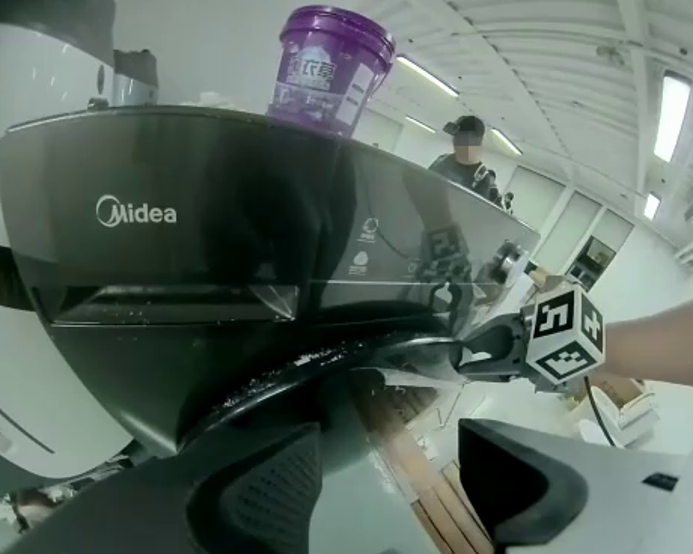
[INFO] the spot at pixel (198, 322) distance from lens: 14.7 centimetres
[INFO] the spot at pixel (202, 328) distance from viewpoint: 15.1 centimetres
[INFO] the spot at pixel (228, 321) depth: 15.6 centimetres
[INFO] depth at the spot at pixel (312, 255): 15.3 centimetres
[INFO] the spot at pixel (312, 255)–the spot at pixel (283, 125) distance: 7.8 centimetres
[INFO] closer to viewer the spot at pixel (579, 202) vs the spot at pixel (393, 337): the spot at pixel (393, 337)
[INFO] viewer distance to the spot at pixel (283, 125): 11.0 centimetres
